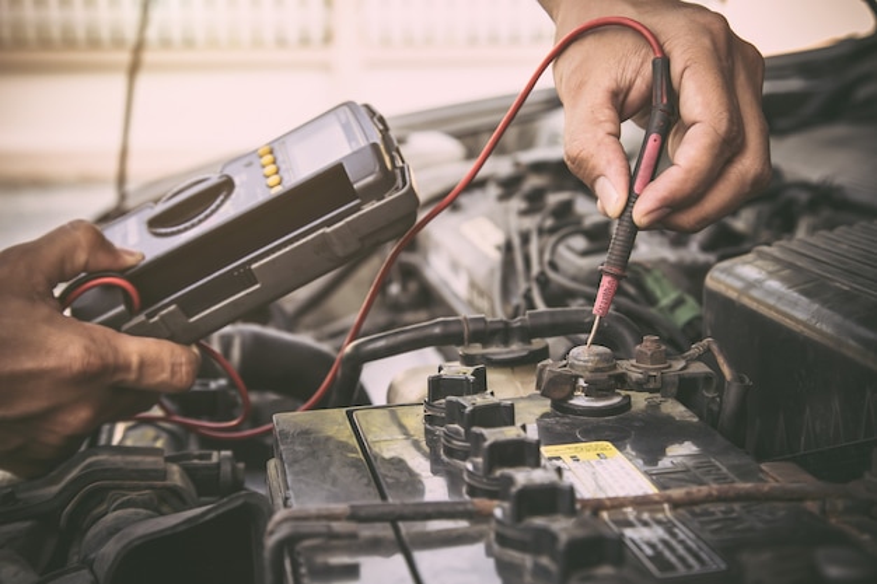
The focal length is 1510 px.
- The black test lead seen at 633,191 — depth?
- Estimated at 79.2 centimeters.
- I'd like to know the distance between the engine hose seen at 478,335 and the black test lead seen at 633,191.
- That's roughly 13.0 centimeters.
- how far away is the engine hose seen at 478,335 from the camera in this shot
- The depth is 85.9 centimeters.
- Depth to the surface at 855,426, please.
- That's 77.7 centimeters.
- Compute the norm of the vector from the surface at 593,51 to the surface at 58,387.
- Estimated: 35.7 centimeters.
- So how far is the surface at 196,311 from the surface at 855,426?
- About 39.8 centimeters apart.
